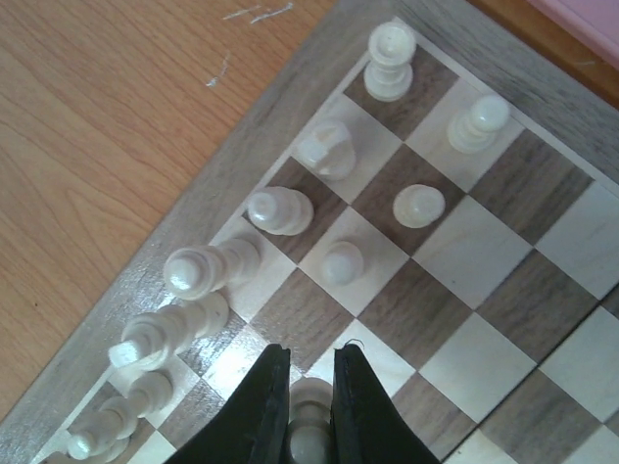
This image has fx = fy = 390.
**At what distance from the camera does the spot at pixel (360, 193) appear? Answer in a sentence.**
The depth is 14.4 cm.

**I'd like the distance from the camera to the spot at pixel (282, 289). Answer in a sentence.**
The spot at pixel (282, 289) sits about 15.0 cm away.

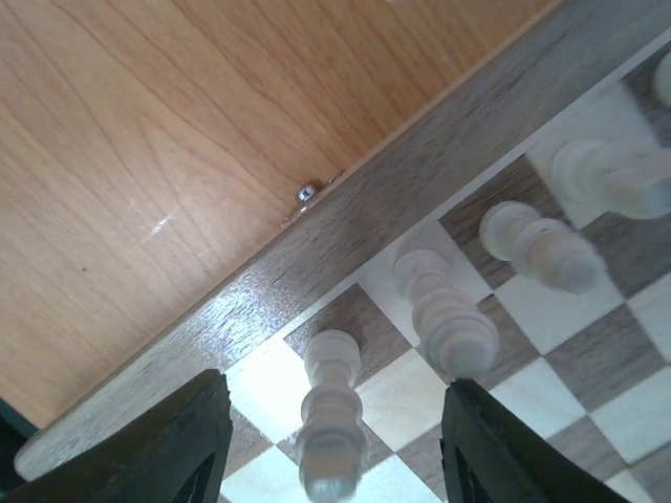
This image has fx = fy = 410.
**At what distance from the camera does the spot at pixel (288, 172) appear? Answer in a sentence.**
The depth is 14.2 cm.

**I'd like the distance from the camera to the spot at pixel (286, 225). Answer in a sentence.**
The spot at pixel (286, 225) sits about 12.9 cm away.

